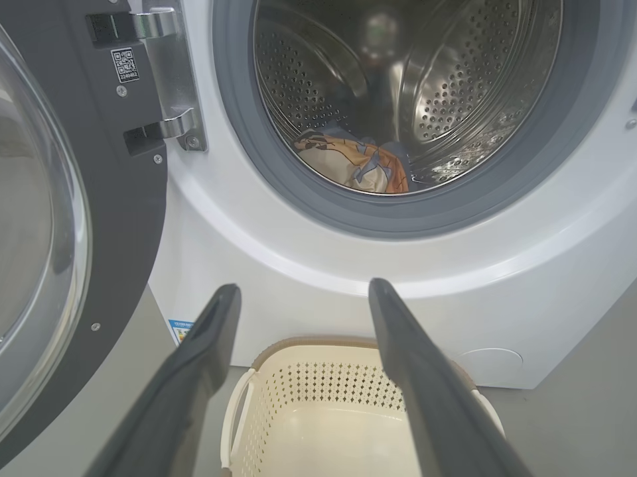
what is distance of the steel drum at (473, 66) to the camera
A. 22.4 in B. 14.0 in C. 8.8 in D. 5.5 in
A.
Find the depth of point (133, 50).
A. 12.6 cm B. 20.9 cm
B.
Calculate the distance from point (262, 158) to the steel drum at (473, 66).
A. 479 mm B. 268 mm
A.
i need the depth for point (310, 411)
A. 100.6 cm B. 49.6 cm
B.
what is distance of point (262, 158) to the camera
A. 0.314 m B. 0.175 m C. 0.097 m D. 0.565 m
A.
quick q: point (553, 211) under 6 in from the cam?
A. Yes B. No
B.
